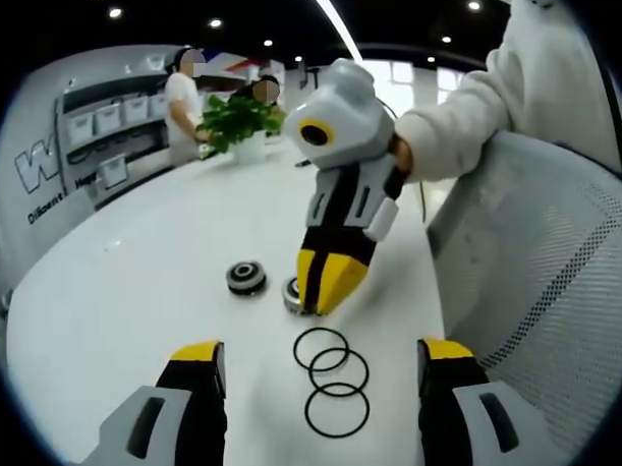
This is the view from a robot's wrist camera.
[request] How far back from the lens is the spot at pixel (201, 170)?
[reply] 841 mm
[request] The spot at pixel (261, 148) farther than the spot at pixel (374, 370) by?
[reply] 680 mm
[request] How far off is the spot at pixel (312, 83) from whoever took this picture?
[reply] 4159 mm
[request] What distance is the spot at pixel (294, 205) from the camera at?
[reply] 404 mm
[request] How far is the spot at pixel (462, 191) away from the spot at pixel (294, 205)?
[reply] 291 mm
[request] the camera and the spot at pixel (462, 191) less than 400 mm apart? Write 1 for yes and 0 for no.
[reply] 1
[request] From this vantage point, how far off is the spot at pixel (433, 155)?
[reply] 189 mm
